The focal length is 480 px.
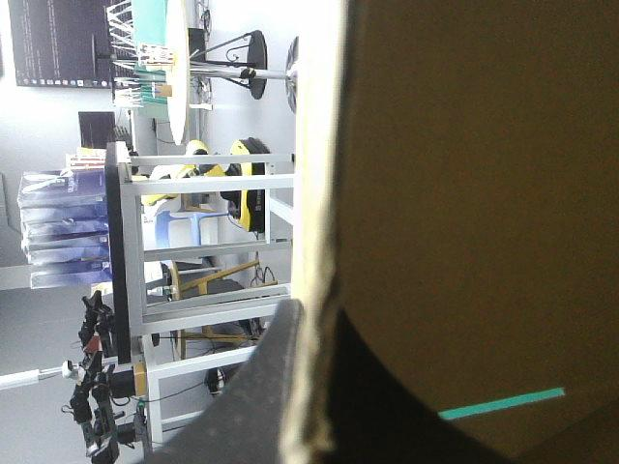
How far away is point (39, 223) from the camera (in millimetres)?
2411

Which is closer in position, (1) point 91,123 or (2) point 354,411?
(2) point 354,411

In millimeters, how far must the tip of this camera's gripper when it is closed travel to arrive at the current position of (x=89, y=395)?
2333

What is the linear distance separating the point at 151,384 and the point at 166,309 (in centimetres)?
40.0

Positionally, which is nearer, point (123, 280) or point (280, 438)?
point (280, 438)

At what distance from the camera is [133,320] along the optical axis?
2107 mm

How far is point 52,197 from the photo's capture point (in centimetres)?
240.6

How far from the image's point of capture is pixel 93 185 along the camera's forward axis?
8.109ft

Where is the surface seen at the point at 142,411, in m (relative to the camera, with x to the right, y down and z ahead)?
(-0.813, 1.014, 2.408)

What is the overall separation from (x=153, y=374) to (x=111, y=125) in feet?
14.903

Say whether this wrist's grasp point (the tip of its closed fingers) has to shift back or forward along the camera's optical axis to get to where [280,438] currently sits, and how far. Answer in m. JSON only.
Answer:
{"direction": "back", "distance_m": 0.056}

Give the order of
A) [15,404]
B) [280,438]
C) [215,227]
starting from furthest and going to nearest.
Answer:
[215,227] > [15,404] > [280,438]

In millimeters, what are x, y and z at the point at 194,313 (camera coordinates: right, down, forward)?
(-558, 532, 2415)

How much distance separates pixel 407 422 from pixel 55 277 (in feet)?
8.941

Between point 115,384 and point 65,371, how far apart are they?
0.217m

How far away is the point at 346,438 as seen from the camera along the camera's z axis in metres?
0.063

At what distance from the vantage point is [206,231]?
5.443m

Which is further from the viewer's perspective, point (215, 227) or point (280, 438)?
point (215, 227)

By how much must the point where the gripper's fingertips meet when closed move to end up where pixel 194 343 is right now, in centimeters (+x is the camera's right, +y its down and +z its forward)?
(-102.3, 121.9, 430.8)

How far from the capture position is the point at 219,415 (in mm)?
70

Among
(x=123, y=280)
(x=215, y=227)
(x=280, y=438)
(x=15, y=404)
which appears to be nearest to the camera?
(x=280, y=438)

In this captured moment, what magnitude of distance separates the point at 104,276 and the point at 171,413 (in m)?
0.855

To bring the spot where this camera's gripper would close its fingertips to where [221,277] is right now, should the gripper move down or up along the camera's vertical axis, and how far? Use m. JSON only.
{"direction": "down", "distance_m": 0.682}

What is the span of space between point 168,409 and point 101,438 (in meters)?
0.573

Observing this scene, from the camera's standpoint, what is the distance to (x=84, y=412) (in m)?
2.082

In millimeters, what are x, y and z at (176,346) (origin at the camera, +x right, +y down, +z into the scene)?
(-1087, 1166, 4046)

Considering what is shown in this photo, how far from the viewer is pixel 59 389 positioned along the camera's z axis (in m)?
4.139
